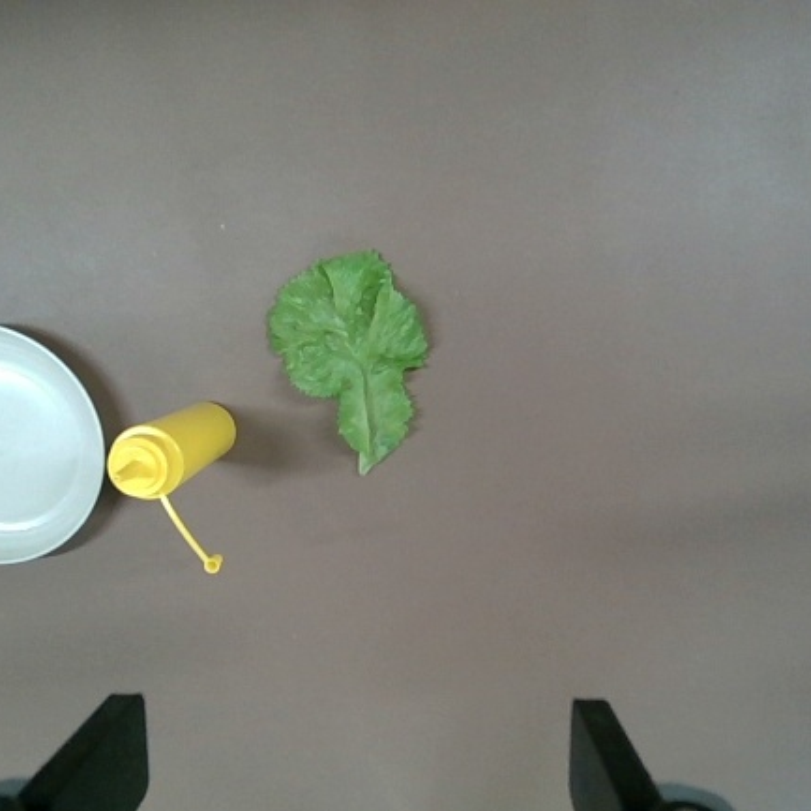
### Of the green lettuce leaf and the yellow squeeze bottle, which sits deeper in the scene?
green lettuce leaf

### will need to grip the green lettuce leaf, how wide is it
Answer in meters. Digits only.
0.109

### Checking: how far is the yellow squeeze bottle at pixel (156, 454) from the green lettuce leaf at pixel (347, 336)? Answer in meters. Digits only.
0.181

